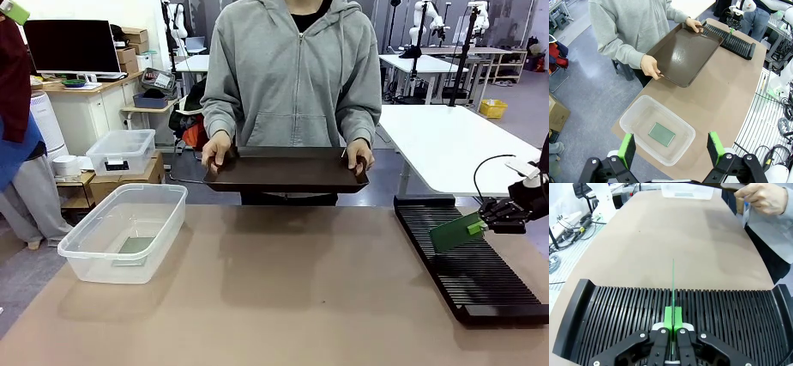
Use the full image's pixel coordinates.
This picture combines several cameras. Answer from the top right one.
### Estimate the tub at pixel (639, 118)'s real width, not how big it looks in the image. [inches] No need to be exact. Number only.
8

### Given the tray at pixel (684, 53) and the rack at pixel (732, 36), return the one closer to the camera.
tray

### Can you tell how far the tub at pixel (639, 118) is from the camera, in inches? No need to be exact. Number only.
28

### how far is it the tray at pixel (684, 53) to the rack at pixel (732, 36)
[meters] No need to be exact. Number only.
0.54

